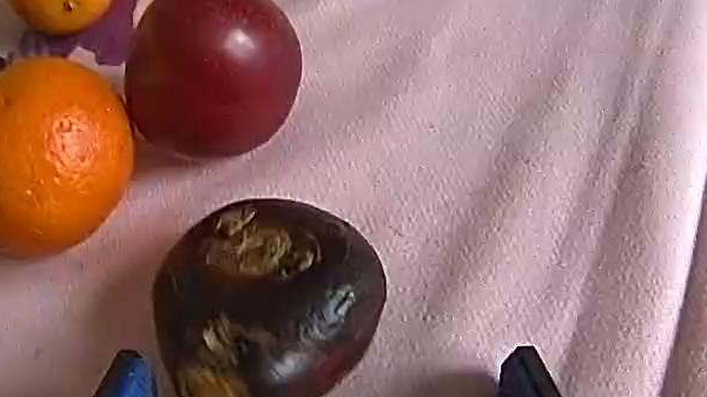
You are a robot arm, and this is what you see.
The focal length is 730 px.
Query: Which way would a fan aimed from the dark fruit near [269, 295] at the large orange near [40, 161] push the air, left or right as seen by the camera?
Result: left
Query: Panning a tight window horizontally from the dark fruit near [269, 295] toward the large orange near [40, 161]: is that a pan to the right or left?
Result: left
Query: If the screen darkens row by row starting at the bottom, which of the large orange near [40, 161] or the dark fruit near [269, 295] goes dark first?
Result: the dark fruit
